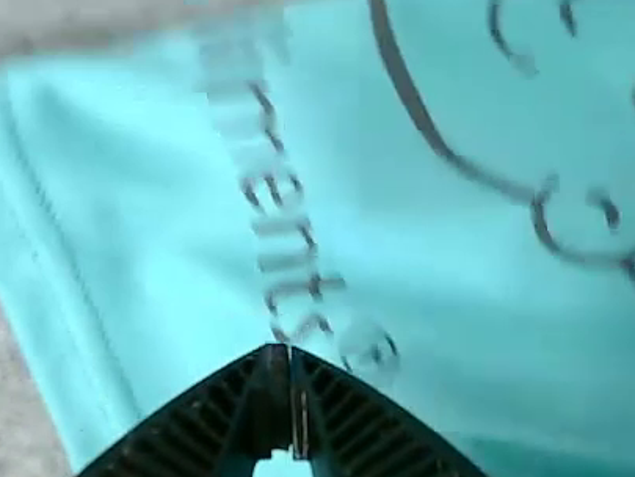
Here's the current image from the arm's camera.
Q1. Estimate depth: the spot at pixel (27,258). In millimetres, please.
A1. Approx. 160 millimetres

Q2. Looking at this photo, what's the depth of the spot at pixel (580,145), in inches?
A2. Approx. 6.0 inches

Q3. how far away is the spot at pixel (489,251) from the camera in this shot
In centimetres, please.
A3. Approx. 15.2 centimetres

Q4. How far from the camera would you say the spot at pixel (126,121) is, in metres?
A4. Approx. 0.152 metres

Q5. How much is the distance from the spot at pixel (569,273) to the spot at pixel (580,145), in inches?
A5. Approx. 1.1 inches

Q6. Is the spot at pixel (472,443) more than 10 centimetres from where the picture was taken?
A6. Yes

